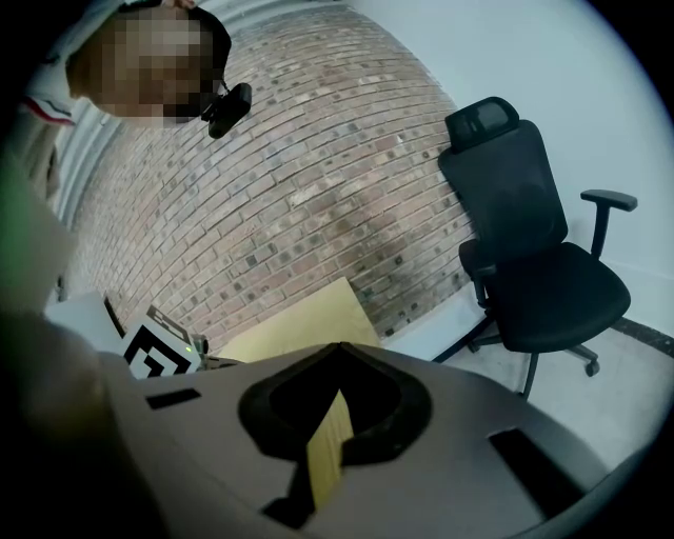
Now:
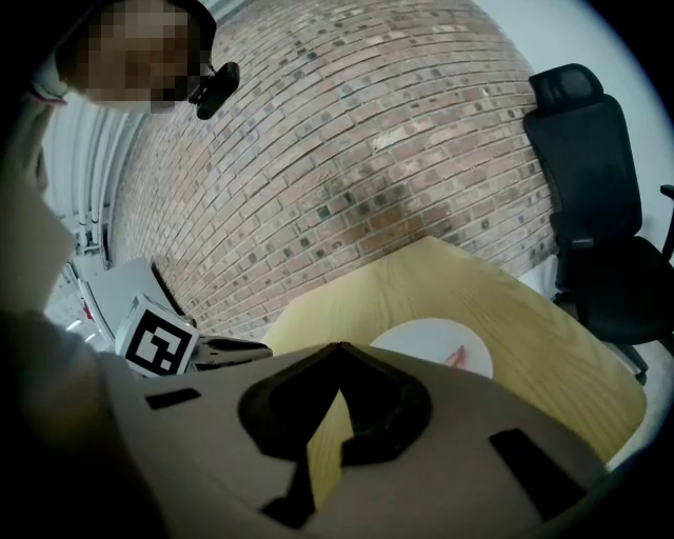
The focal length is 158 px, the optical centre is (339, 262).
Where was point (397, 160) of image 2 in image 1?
[312, 214]
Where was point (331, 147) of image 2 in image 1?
[256, 204]
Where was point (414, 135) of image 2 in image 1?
[326, 190]
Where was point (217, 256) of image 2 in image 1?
[164, 297]
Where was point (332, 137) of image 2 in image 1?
[257, 195]
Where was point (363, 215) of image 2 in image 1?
[285, 262]
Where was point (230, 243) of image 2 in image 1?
[174, 286]
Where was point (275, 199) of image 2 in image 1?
[211, 248]
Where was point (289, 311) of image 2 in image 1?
[226, 349]
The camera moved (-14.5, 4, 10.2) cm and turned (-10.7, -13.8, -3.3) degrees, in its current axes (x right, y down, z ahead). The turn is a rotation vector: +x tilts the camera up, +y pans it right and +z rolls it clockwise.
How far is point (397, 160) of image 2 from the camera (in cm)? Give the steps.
Same point in image 1: (312, 214)
Lens distortion: too large to triangulate
Depth by eye ≈ 45.6 cm
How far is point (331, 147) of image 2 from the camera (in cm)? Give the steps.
Same point in image 1: (256, 204)
Lens distortion: too large to triangulate
Depth by eye ≈ 46.9 cm
